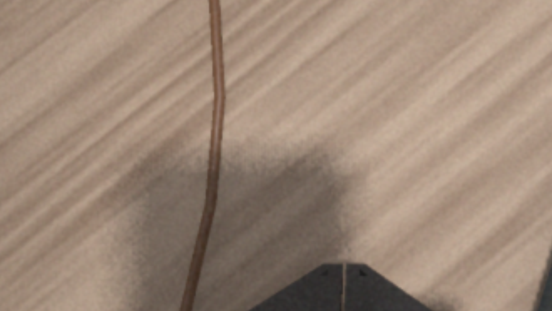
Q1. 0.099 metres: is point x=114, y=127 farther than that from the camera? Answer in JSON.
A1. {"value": true}

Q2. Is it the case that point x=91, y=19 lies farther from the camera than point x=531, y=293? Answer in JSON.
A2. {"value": true}

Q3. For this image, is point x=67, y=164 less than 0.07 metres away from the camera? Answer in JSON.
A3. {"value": false}

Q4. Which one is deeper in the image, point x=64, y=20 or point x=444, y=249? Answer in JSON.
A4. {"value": "point x=64, y=20"}

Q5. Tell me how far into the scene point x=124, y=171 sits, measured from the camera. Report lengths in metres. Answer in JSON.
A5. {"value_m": 0.15}

